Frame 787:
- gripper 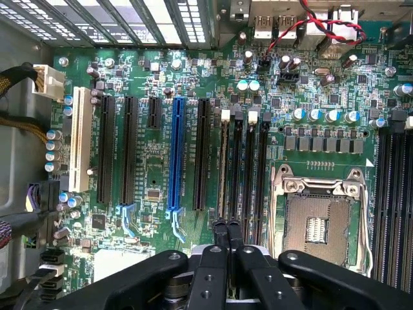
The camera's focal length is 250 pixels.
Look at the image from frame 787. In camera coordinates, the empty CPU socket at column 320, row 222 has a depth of 20.2 centimeters.
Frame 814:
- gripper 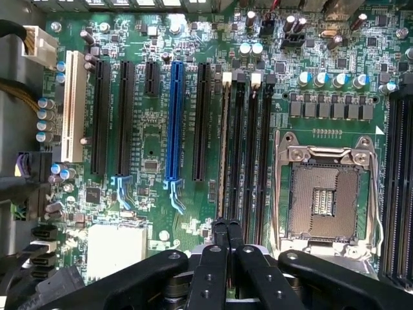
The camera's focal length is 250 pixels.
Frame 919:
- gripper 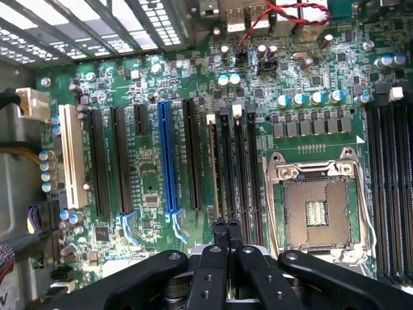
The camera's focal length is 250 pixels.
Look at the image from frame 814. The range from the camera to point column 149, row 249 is 20.4 centimeters.
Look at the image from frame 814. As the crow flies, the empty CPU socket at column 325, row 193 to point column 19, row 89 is 24.5 centimeters.
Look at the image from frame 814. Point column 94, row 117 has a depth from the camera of 19.9 centimeters.
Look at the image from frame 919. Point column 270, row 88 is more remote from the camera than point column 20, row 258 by 4.8 centimeters.
